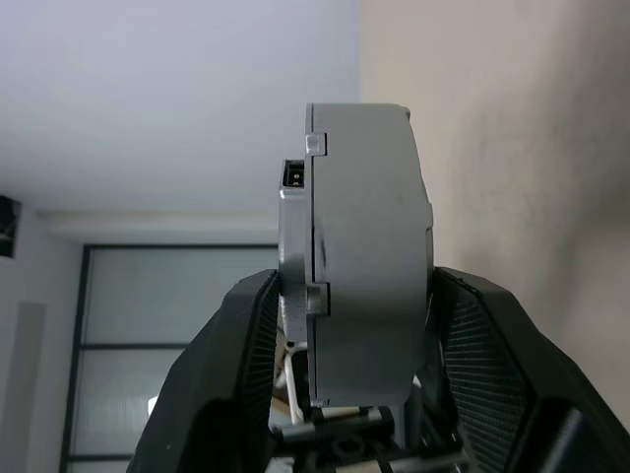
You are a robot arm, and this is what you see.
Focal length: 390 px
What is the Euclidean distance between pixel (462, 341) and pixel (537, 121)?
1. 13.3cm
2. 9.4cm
1
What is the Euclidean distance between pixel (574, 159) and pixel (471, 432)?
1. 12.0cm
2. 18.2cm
1
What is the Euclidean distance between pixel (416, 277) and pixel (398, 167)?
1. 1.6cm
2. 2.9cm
2
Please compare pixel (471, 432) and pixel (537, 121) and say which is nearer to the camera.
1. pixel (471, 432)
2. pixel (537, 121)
1
